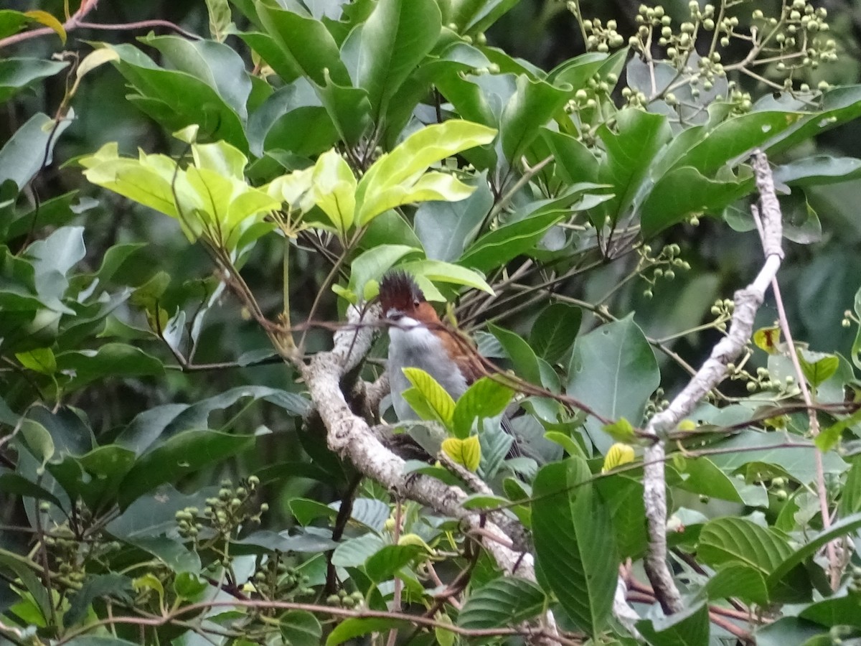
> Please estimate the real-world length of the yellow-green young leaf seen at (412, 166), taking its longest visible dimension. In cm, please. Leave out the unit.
10.8
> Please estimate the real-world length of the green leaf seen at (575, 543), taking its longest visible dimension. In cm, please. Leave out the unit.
11.1
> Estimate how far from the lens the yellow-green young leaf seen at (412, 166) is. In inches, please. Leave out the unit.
42.2
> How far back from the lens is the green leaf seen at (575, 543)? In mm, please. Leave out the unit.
956
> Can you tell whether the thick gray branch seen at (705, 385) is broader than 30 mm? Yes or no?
No
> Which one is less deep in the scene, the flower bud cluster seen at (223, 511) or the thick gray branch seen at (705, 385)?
thick gray branch
